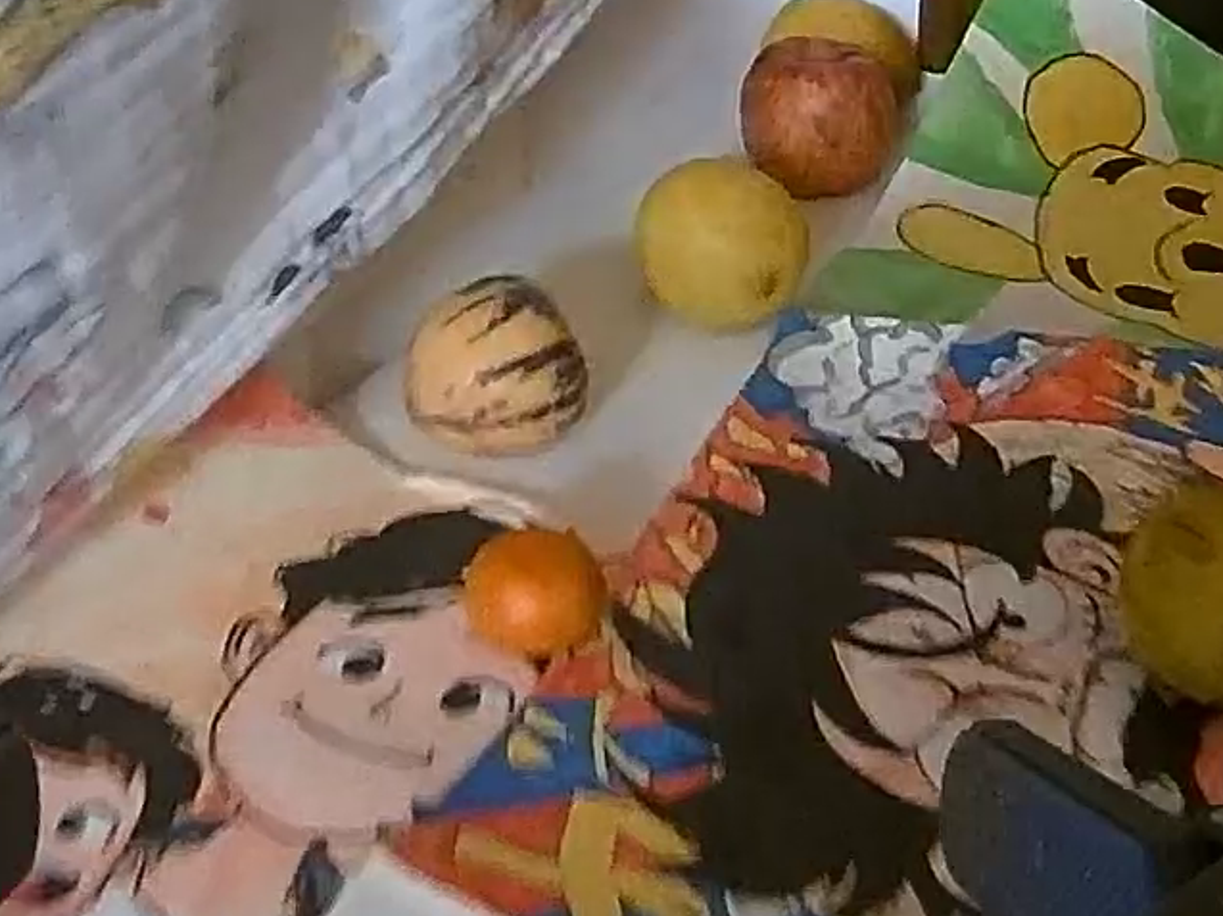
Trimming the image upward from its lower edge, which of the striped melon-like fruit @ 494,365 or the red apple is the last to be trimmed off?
the red apple
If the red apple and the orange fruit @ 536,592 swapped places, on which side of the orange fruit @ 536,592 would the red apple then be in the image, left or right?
left
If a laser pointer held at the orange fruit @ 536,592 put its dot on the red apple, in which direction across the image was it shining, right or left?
right
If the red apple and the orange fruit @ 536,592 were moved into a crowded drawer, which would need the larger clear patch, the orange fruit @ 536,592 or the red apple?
the red apple
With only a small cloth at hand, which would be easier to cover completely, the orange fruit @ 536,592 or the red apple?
the orange fruit
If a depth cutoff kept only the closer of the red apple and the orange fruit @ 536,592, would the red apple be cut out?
yes
